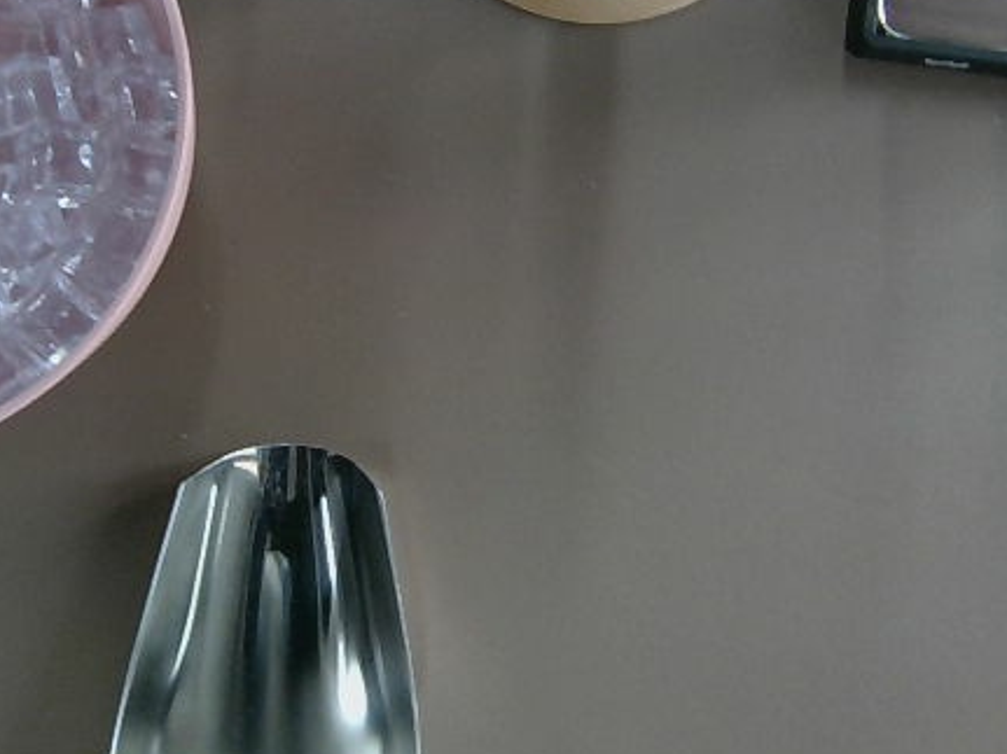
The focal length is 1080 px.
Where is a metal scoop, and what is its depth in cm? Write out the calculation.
Location: (267, 713)
Edge pixels: (139, 634), (403, 634)
Apparent size = 403 - 139 = 264 px
True size ~ 8.5 cm
Depth = focal length * true size / apparent size = 1080 * 8.5 / 264 = 34.8 cm
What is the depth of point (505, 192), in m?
0.392
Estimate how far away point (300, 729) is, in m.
0.350
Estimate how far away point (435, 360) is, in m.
0.387
